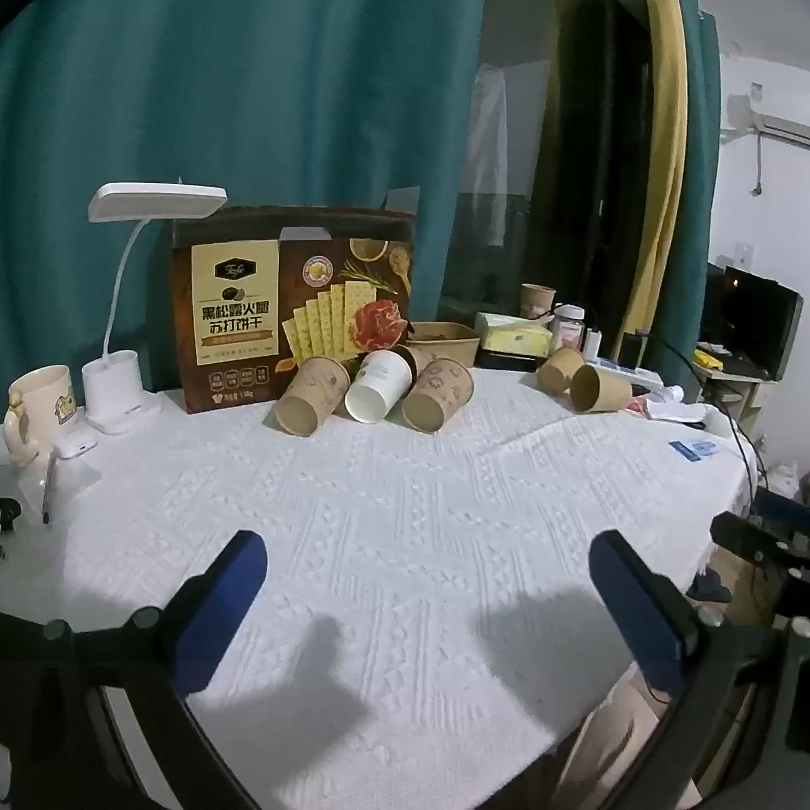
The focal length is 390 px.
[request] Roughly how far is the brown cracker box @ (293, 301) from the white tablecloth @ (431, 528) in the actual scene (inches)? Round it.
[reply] Approximately 13 inches
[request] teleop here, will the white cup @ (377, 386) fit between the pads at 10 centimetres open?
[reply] Yes
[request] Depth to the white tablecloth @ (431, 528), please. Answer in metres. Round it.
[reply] Approximately 0.32 metres
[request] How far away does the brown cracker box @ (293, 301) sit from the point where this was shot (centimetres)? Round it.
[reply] Approximately 45 centimetres
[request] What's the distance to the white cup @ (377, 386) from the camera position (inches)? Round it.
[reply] Approximately 18 inches
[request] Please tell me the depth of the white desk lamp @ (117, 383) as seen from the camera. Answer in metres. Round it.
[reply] Approximately 0.38 metres
